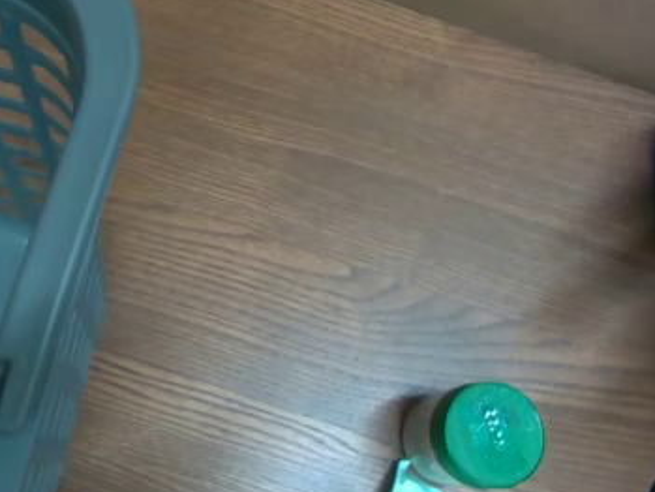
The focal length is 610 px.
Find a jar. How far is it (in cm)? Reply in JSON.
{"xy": [475, 425], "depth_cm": 37.3}
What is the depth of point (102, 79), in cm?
18.9
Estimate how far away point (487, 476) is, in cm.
36.8
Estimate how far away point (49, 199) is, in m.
0.18
